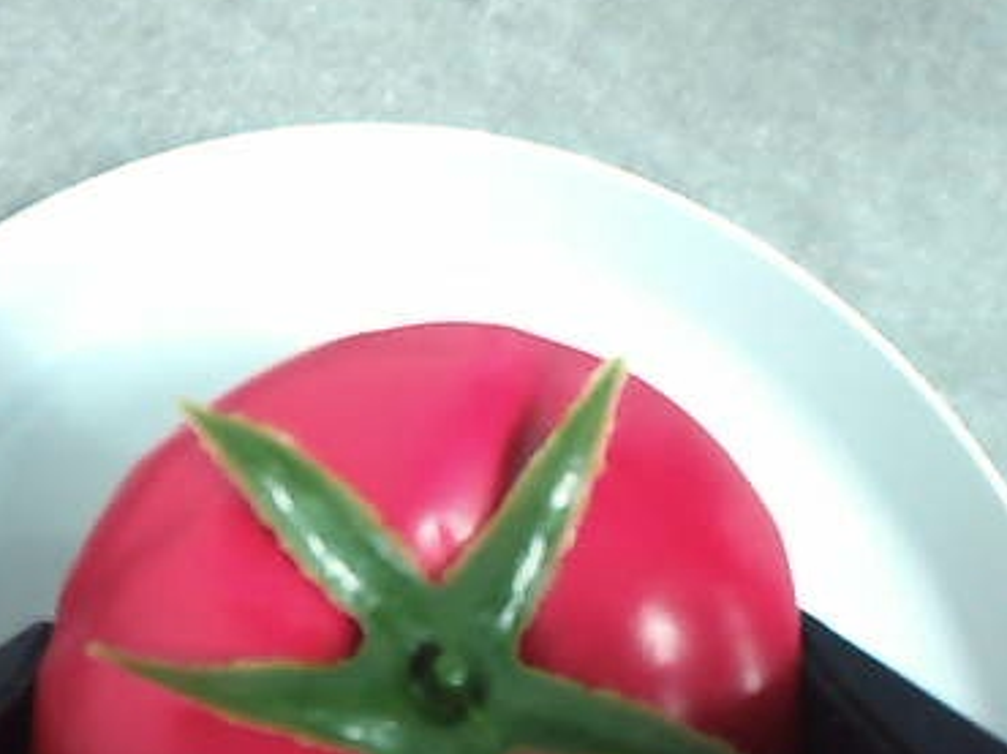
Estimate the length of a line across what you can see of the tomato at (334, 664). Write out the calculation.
Physical size ≈ 6.3 cm
Edge pixels: (44, 664), (796, 664)
Size in the image = 796 - 44 = 752 px
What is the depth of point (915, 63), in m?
0.248
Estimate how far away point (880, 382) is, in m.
0.194
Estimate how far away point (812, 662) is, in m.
0.109
